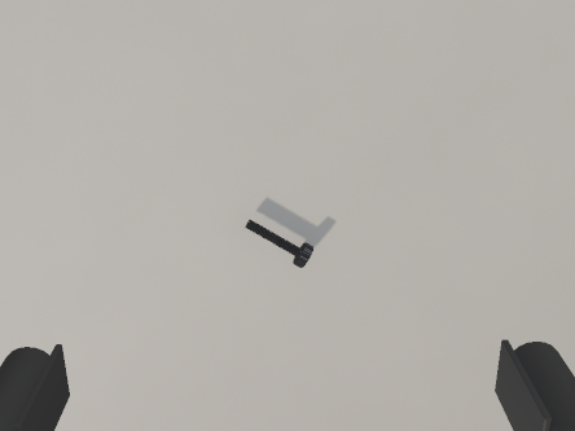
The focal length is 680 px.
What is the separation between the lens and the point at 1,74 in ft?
0.602

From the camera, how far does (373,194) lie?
193mm

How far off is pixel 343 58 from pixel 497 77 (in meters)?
0.041

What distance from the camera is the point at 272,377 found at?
21.5cm

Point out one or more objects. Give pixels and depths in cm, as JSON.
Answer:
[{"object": "bolt", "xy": [298, 253], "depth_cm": 19.5}]

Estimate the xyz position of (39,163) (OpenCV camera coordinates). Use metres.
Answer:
(-0.070, -0.015, 0.192)

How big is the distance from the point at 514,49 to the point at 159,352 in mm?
136

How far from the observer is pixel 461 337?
209 millimetres

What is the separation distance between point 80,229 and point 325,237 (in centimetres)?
7.2

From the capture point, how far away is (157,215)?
7.75 inches

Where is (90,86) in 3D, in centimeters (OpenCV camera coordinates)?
(-5.4, -3.5, 18.4)

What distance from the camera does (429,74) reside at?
0.181m

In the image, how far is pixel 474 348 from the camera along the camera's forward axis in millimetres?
210

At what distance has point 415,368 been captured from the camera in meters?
0.213
